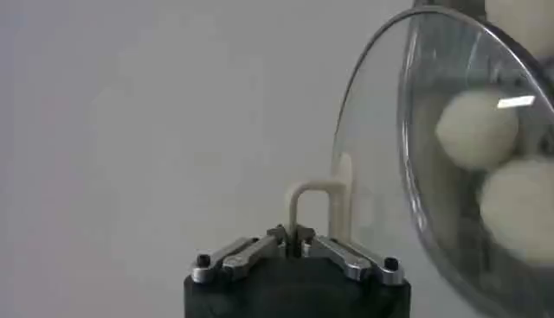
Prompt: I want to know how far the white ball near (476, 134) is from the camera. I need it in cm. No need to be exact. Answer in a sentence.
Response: The depth is 25 cm.

